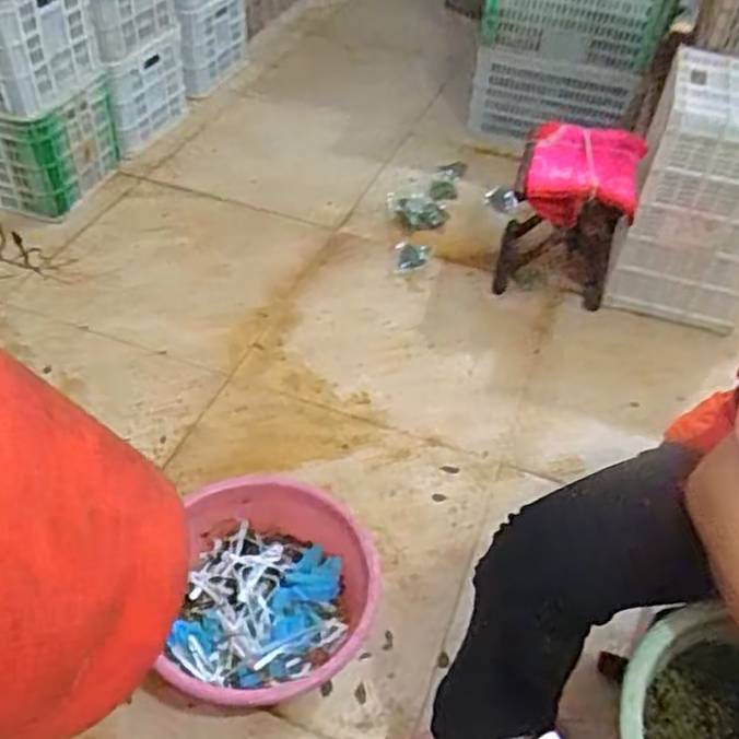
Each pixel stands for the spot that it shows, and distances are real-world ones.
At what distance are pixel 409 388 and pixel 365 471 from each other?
0.244 m

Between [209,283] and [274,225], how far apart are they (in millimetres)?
311

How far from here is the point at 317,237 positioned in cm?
203.1

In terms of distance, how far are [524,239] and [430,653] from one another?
1120 mm

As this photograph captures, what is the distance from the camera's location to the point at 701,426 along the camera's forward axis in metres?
1.000

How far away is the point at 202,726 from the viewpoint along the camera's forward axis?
109.5cm

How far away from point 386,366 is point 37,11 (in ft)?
3.440

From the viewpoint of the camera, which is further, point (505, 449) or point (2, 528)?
point (505, 449)

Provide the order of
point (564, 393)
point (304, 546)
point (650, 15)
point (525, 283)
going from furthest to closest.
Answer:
point (650, 15) → point (525, 283) → point (564, 393) → point (304, 546)

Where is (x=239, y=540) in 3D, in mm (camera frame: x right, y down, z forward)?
(-217, 287, 1261)

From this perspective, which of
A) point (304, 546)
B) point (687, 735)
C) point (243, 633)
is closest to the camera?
point (687, 735)

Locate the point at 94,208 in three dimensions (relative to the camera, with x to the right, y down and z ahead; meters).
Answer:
(-0.708, -0.415, 1.938)

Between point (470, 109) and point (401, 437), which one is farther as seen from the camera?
point (470, 109)

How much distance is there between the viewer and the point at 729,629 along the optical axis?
95.6 centimetres

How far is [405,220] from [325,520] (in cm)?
99.7

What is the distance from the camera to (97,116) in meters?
1.891

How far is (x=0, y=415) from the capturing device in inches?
19.93

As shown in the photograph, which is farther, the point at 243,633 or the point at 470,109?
the point at 470,109

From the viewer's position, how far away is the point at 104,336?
1.623 meters

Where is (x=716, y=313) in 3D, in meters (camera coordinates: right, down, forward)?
(0.808, -0.131, 1.751)

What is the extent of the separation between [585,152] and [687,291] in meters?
0.403

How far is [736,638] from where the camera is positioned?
953 millimetres

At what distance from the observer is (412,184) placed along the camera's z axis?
2.199m
